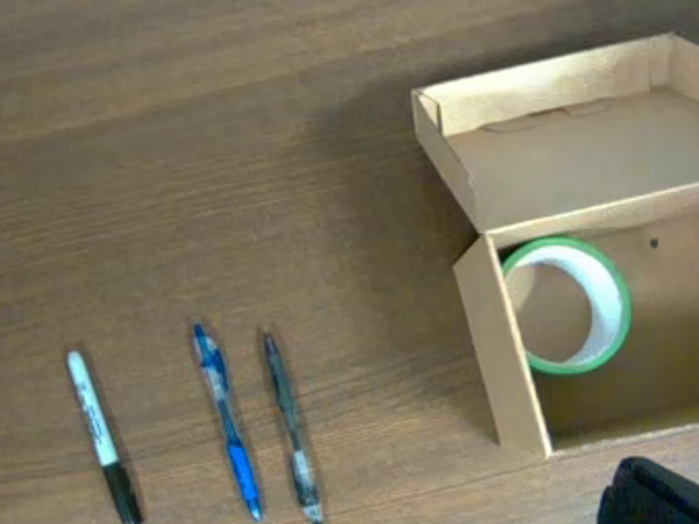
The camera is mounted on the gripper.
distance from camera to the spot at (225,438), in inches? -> It's about 18.9in away.
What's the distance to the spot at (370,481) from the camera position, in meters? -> It's about 0.477m away.
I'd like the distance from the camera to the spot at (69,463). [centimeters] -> Its depth is about 47.4cm.
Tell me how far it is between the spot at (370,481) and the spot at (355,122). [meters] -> That's roughly 0.271m.
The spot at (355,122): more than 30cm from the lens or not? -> Yep.
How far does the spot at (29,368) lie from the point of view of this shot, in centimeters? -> Somewhere near 48.8cm.
